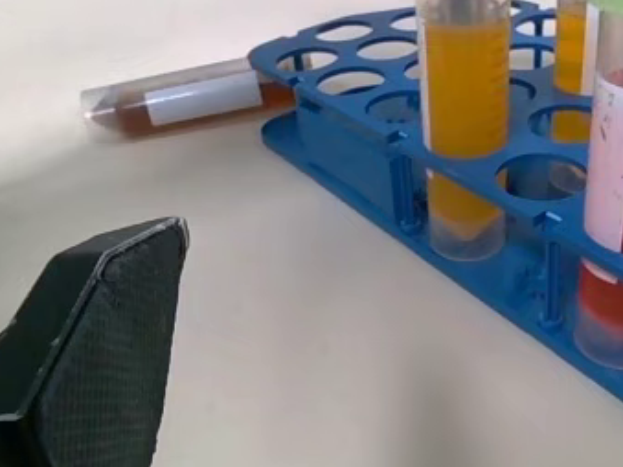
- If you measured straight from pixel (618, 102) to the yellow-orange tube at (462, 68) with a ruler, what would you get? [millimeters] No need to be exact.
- ~63 millimetres
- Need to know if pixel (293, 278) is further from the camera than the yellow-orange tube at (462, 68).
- yes
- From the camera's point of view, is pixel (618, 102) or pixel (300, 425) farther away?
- pixel (300, 425)
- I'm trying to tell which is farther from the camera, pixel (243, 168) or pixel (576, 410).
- pixel (243, 168)
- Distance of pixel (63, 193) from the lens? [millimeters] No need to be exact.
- ~332 millimetres
